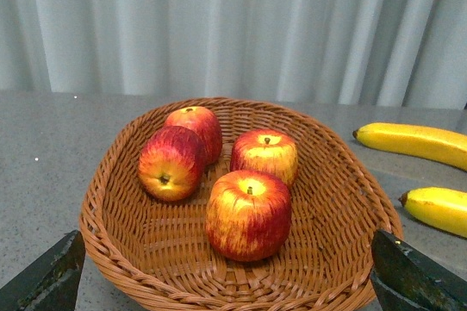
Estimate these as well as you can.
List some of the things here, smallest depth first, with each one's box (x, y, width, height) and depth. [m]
red apple: [205, 170, 86, 92], 0.246 m
red apple: [138, 126, 68, 76], 0.318 m
red apple: [230, 129, 68, 59], 0.324 m
yellow banana: [399, 187, 68, 51], 0.328 m
red apple: [165, 106, 57, 59], 0.375 m
yellow banana: [352, 122, 115, 49], 0.446 m

